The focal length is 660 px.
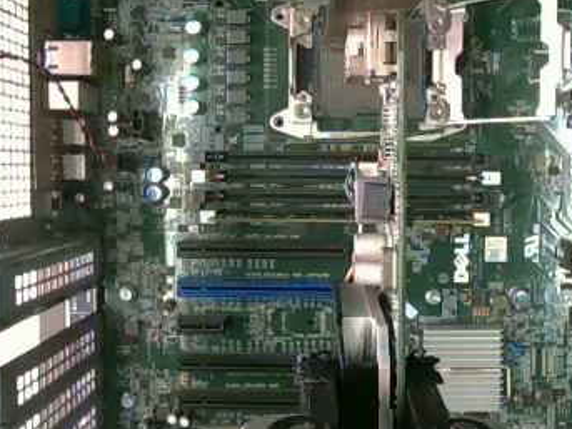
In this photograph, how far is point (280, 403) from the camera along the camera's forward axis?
35.6 centimetres

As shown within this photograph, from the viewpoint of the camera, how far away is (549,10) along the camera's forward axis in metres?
0.285

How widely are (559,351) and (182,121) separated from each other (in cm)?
23.5

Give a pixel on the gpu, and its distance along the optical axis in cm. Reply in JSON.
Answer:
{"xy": [367, 333], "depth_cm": 14.7}

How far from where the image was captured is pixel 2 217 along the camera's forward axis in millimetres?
298

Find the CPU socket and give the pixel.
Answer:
(374,55)

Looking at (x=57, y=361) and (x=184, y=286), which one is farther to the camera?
(x=184, y=286)

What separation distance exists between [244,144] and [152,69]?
0.208ft

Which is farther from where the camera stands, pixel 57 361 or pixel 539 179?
pixel 539 179

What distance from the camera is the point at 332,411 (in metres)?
0.126

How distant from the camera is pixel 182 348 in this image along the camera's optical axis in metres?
0.362

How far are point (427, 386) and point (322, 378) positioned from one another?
23 mm

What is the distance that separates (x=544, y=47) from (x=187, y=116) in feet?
0.629

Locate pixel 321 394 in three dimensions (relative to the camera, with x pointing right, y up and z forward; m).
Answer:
(0.007, -0.036, 0.133)

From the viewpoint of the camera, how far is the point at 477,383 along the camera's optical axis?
34.4cm

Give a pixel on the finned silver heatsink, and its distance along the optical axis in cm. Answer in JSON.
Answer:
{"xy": [464, 366], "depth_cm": 34.5}

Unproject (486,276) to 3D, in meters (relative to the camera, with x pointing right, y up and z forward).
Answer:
(0.107, -0.033, 0.344)

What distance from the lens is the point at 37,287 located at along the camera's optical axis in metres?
0.288

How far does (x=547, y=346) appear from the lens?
1.126 feet

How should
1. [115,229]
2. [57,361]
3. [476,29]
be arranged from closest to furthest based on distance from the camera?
[57,361] < [476,29] < [115,229]
